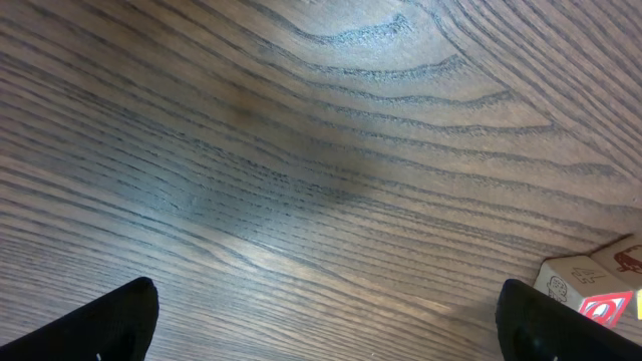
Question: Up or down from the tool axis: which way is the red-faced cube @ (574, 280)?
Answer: down

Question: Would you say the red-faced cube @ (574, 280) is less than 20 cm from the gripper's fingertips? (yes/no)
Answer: yes

